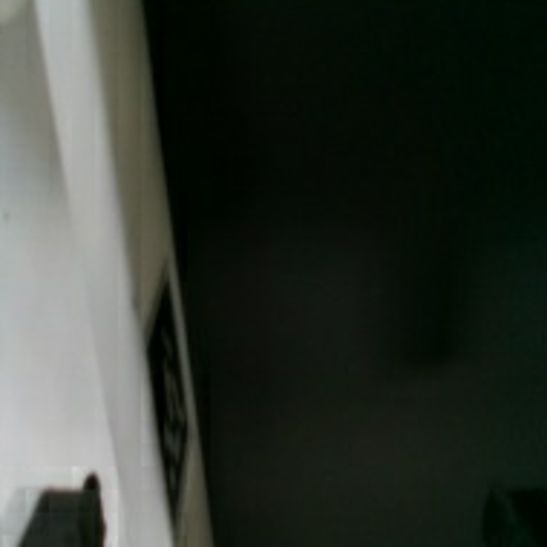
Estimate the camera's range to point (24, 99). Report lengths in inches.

3.3 in.

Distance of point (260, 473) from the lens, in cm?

10.6 cm.

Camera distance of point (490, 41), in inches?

3.6 in.

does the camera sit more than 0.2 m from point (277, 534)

Nope.

